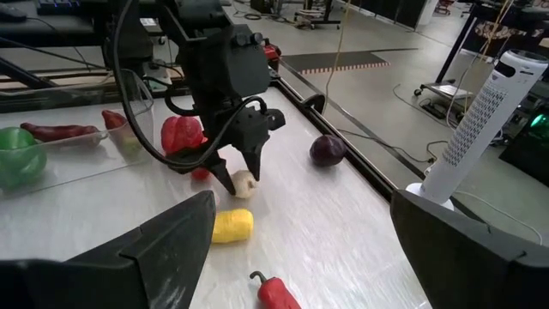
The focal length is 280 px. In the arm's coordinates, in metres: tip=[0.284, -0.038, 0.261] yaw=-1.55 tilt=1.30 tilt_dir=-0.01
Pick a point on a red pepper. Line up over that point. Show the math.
Red pepper: pixel (275, 296)
Going straight down, the gripper lands: below the image
Offset right in the image ≈ 0.013 m
Offset up in the image ≈ 0.085 m
Image right, in the arm's axes = (cos(yaw), sin(yaw)) = (cos(-1.55), sin(-1.55)) = (0.021, -1.000)
Image up, in the arm's axes = (-sin(yaw), cos(yaw)) = (1.000, 0.021)
Move = offset right × image right + offset up × image up = 0.013 × (0.021, -1.000) + 0.085 × (1.000, 0.021) = (0.085, -0.011) m
Target = tip + move = (0.284, -0.038) + (0.085, -0.011) = (0.369, -0.049) m
Distance to move = √(0.085² + (-0.011)²) = 0.086 m
Already lined up (within 0.02 m)? 0.086 ≥ 0.02, so no
